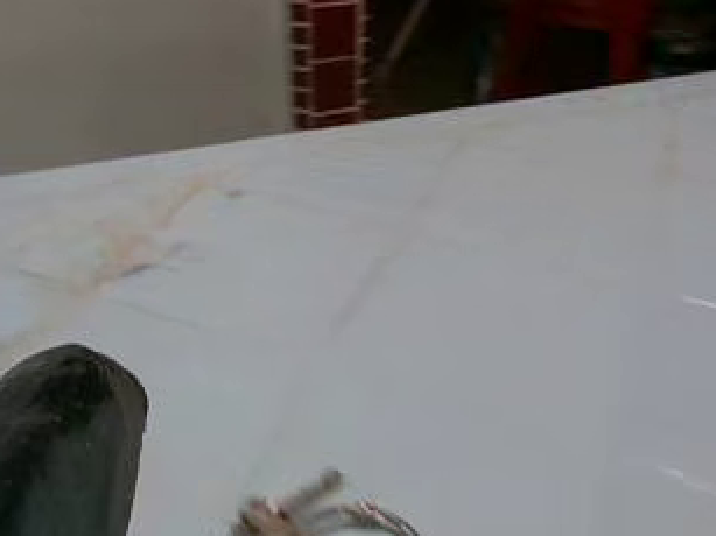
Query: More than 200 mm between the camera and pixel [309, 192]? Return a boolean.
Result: True
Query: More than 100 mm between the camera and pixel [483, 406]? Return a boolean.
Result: True
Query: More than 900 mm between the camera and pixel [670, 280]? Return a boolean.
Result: False
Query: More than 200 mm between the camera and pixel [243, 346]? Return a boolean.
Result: True
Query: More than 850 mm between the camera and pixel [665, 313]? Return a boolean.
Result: False
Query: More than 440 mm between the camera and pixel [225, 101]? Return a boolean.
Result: True
